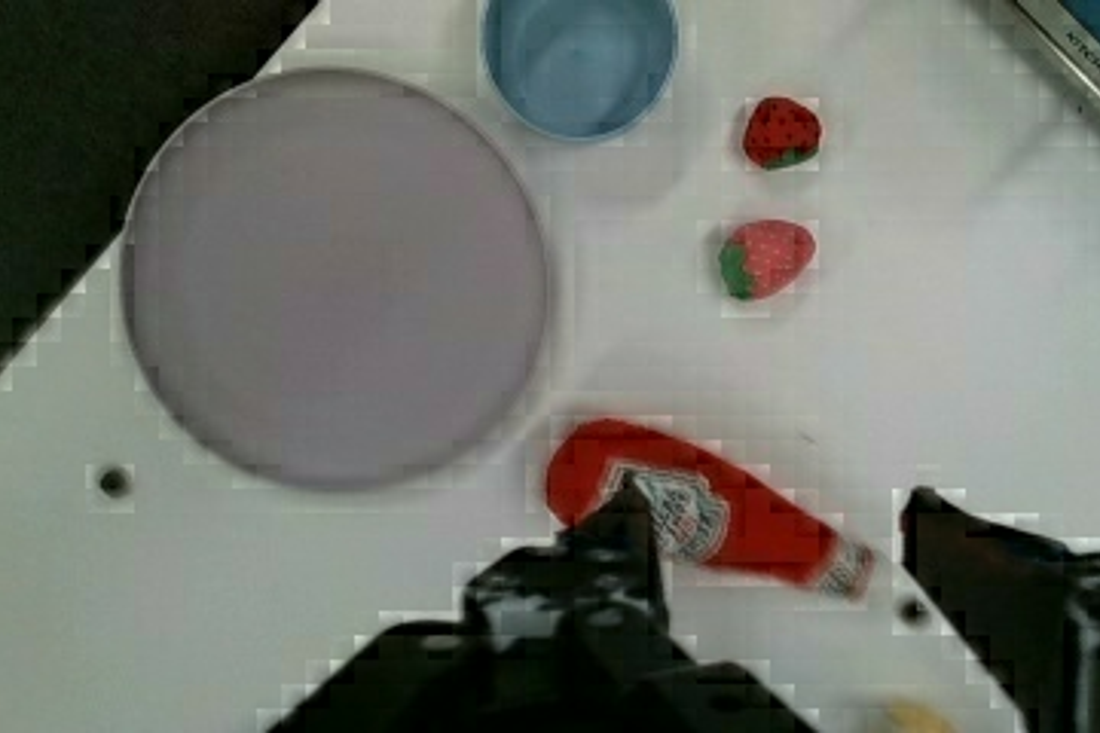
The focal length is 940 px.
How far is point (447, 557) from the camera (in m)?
0.567
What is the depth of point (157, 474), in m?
0.561
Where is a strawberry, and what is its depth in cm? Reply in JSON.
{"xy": [768, 251], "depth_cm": 56.5}
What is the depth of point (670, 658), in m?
0.101
